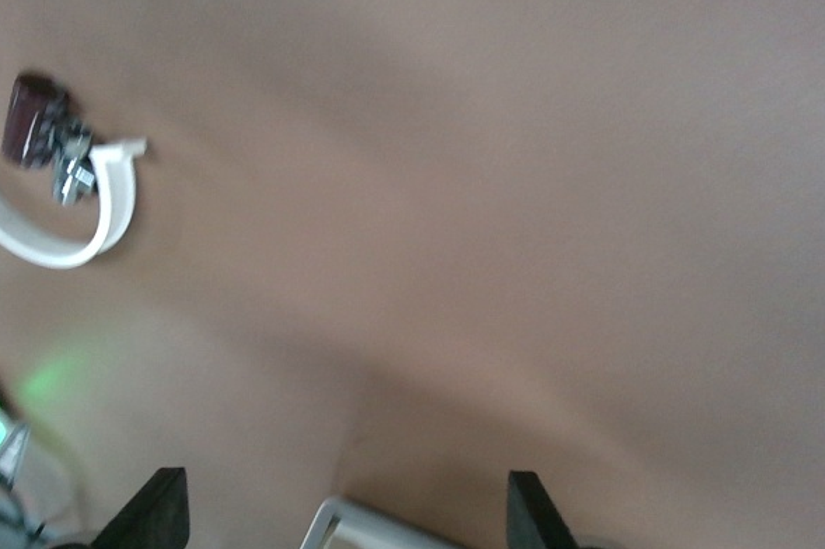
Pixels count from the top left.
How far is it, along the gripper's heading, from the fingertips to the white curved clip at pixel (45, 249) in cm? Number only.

26.3

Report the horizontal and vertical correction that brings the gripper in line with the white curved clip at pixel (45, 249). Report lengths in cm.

25.2 left, then 7.4 up

